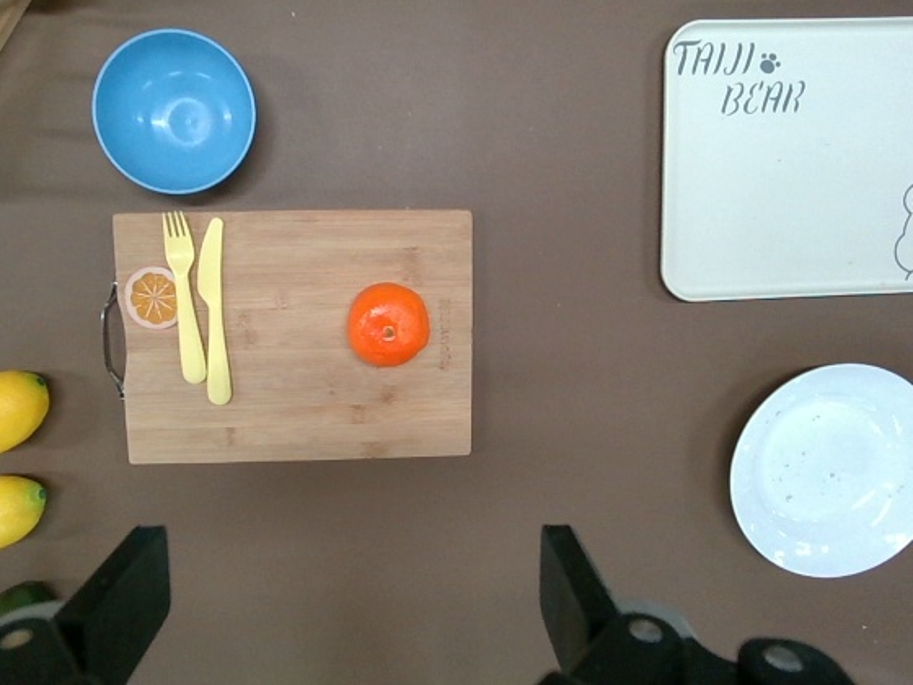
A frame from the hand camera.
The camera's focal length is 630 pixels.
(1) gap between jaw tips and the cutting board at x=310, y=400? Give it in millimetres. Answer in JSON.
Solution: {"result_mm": 444}
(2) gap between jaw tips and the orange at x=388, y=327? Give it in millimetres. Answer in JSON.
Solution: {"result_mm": 380}
